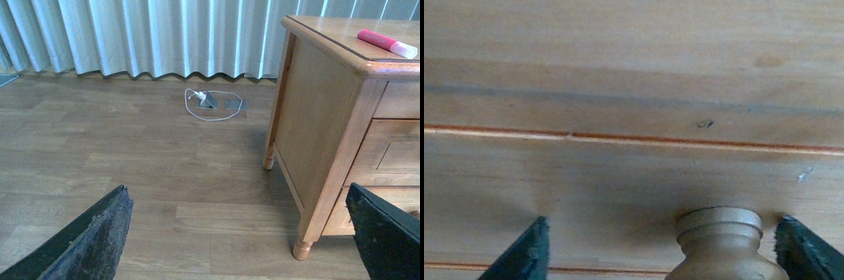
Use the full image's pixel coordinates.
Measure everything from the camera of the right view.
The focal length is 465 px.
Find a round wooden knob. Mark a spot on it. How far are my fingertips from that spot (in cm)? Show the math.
Where the fingertips would meet: pixel (656, 227), depth ≈ 10.0 cm
Round wooden knob: pixel (723, 268), depth ≈ 8.8 cm
Forward = object depth − fingertip depth = 8.8 − 10.0 = -1.2 cm
Right of the fingertips ≈ 1.2 cm
Down from the fingertips ≈ 0.5 cm
Straight-line distance = √(forward² + right² + down²) = √((-1.2)² + 1.2² + 0.5²) = 1.8 cm
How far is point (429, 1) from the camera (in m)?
0.052
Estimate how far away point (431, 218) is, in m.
0.099
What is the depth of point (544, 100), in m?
0.064
